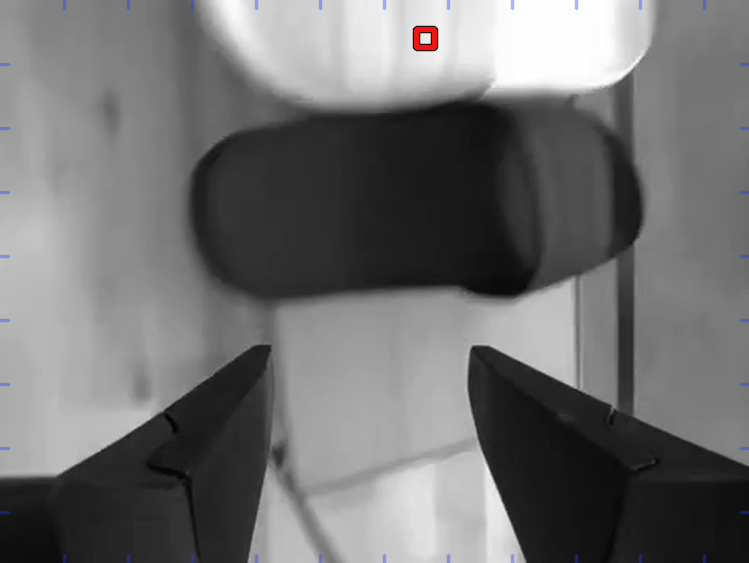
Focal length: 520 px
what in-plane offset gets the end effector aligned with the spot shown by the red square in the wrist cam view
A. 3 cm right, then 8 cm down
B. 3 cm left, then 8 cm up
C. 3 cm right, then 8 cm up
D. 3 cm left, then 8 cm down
C
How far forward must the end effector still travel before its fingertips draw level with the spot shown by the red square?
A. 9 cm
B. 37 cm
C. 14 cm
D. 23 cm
C
